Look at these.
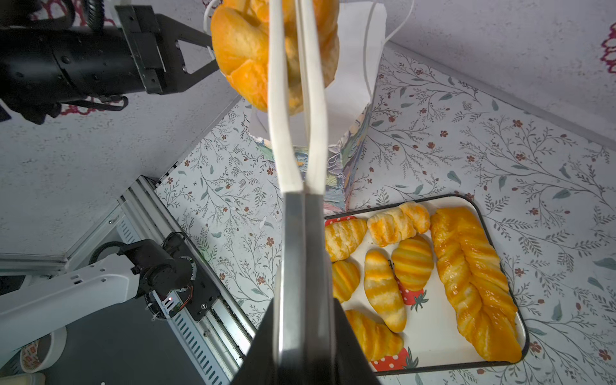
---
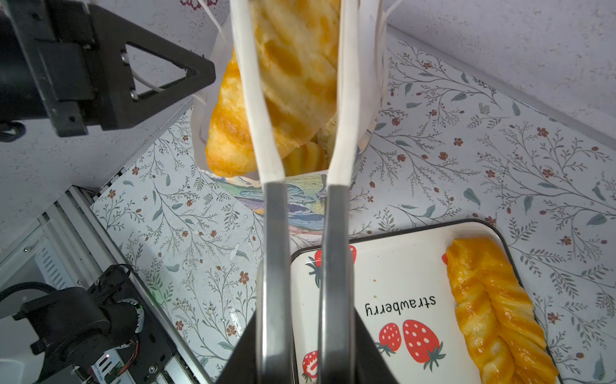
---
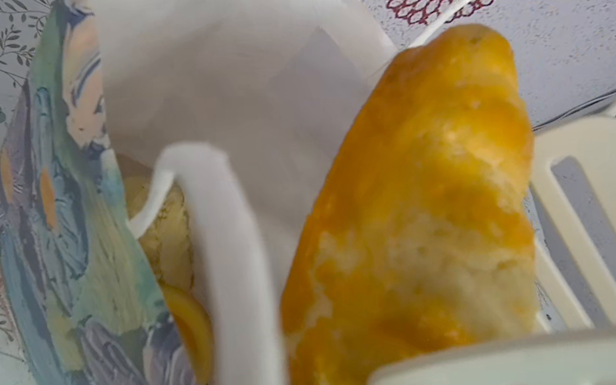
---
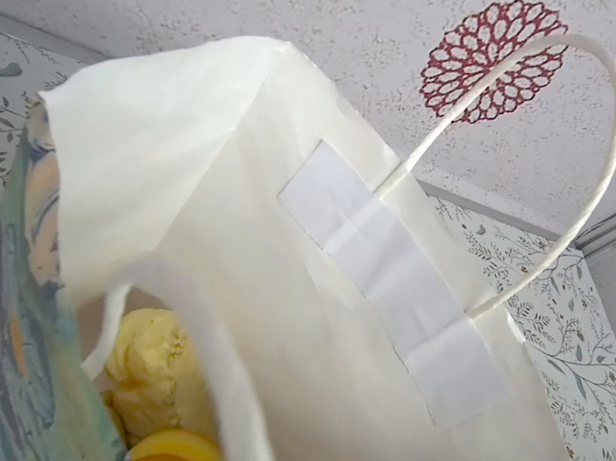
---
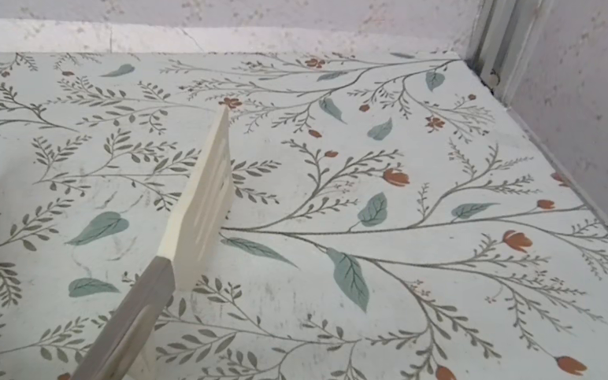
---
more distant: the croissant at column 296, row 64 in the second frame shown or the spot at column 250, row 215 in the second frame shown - the spot at column 250, row 215 in the second frame shown
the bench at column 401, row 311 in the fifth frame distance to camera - 25cm
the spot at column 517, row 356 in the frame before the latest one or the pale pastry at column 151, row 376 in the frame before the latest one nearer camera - the spot at column 517, row 356 in the frame before the latest one
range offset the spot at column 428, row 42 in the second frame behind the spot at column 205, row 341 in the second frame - 13cm
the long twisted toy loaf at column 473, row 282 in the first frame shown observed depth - 37cm
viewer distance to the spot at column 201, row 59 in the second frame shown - 18cm
